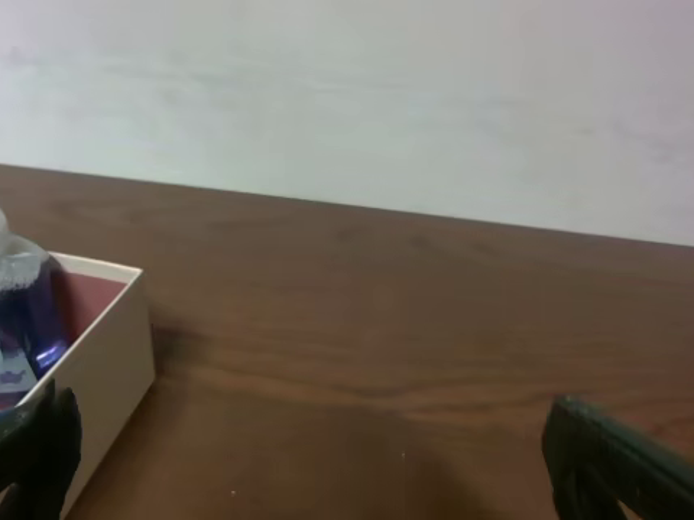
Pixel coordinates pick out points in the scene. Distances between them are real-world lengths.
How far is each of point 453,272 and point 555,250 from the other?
0.523ft

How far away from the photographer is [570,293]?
1.627 ft

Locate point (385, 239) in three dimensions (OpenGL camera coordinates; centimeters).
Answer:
(4.3, 2.4, -55.1)

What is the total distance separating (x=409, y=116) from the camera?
0.56 meters

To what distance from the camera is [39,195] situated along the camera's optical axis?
536 mm

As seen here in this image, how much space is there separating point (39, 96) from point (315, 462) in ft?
1.84

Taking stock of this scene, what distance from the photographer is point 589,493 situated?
0.280ft

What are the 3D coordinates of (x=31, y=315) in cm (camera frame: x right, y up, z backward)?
(-17.8, -3.1, -25.0)

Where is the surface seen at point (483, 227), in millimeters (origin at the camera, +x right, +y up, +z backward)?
(172, 41, -610)

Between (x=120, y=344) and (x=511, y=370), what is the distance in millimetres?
288

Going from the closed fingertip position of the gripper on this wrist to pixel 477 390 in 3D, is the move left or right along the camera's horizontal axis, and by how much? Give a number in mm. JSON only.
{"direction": "right", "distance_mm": 104}

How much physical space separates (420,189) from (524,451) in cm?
36.1

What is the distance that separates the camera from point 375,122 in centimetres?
56.0

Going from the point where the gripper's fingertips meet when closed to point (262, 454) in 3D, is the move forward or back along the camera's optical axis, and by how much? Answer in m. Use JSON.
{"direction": "forward", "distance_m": 0.187}

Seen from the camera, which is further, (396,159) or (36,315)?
(396,159)

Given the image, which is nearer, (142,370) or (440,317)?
(142,370)

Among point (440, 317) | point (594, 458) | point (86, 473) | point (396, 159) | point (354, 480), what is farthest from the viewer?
point (396, 159)

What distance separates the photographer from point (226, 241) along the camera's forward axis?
0.50 m

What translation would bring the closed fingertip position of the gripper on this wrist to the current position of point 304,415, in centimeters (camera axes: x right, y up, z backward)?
(-2.1, -6.9, -21.7)

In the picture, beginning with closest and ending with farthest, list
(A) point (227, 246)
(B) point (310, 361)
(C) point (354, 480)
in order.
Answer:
(C) point (354, 480)
(B) point (310, 361)
(A) point (227, 246)

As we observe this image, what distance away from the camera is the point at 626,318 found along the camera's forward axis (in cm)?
46.9

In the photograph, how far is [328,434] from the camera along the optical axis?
302 mm

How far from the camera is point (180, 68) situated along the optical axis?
53.3cm

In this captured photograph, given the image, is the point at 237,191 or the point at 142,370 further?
the point at 237,191

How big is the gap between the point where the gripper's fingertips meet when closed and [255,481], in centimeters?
20.0

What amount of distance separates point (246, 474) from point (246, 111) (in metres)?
0.42

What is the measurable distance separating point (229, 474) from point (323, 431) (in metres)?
0.07
